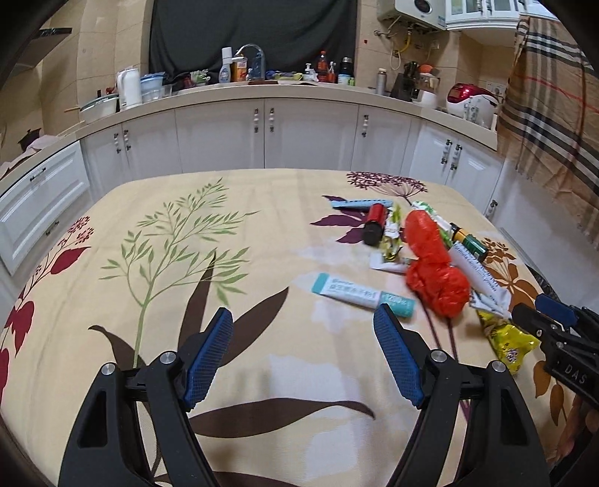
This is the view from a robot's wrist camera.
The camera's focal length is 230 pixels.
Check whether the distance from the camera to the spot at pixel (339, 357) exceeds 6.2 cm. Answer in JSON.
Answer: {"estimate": true}
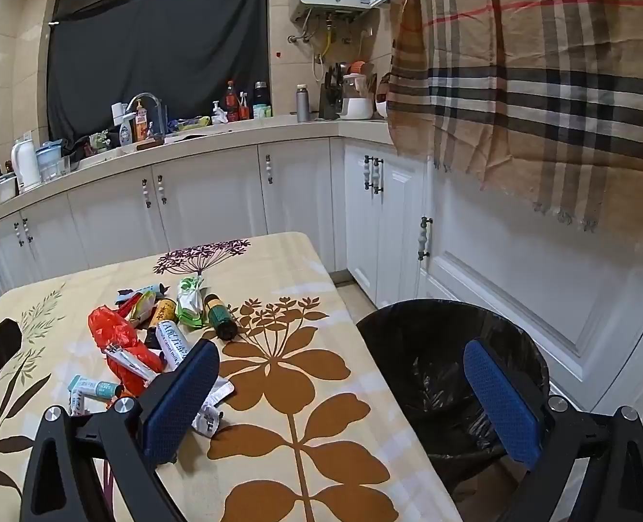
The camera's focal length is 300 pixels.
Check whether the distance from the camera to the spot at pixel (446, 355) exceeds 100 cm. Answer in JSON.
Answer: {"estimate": false}
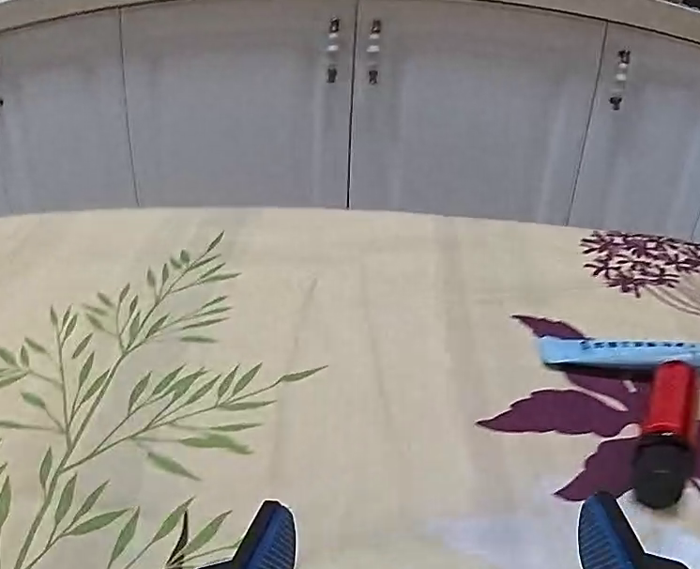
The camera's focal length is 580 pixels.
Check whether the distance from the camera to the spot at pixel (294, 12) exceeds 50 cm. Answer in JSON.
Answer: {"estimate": true}
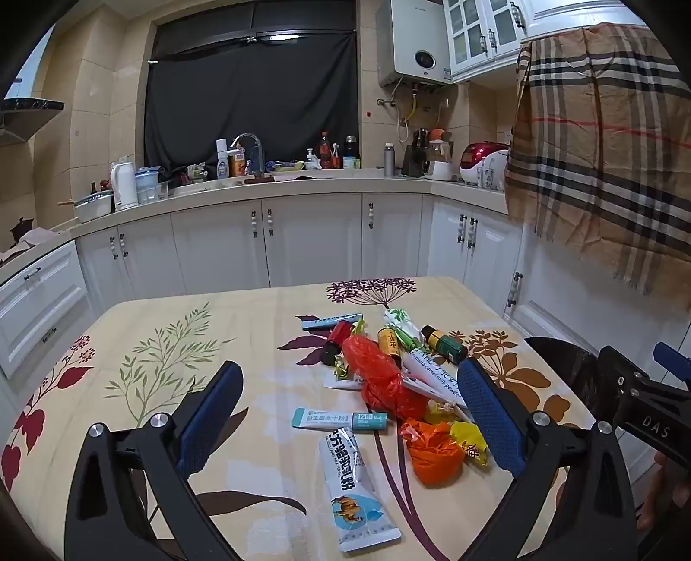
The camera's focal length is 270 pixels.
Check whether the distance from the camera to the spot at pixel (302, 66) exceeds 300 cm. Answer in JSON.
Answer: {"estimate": false}
